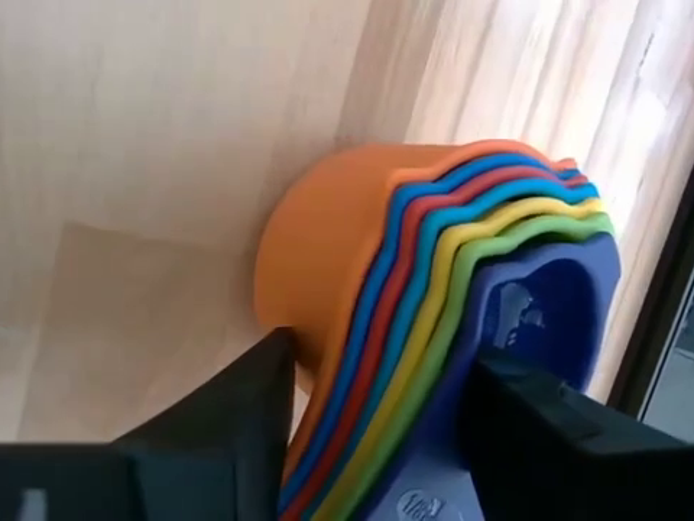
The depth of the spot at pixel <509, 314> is 10.7 centimetres.
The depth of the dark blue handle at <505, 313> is 10.6 centimetres.
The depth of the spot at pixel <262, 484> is 7.4 centimetres.
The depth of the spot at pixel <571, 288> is 10.5 centimetres.
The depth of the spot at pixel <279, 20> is 12.4 centimetres.
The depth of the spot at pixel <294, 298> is 11.1 centimetres.
